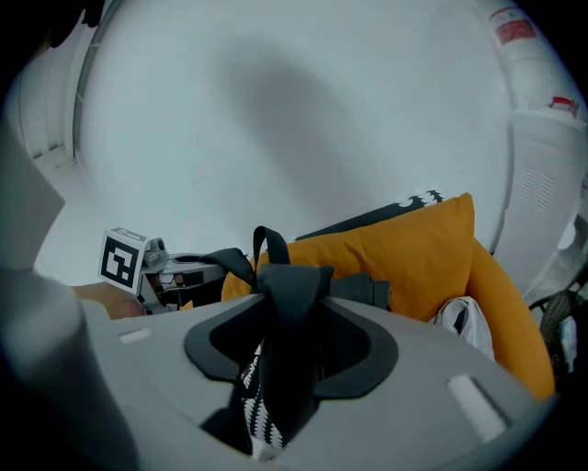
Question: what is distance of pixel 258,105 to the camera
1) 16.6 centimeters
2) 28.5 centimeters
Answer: 2) 28.5 centimeters

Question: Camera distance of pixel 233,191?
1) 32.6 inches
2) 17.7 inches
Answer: 2) 17.7 inches

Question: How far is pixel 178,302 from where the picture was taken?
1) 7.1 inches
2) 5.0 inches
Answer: 1) 7.1 inches

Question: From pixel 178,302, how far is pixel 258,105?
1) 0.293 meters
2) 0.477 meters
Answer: 2) 0.477 meters

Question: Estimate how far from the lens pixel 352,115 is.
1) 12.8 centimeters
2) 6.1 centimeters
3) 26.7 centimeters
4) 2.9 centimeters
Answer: 3) 26.7 centimeters

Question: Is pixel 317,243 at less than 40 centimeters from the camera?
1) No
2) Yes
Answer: 2) Yes

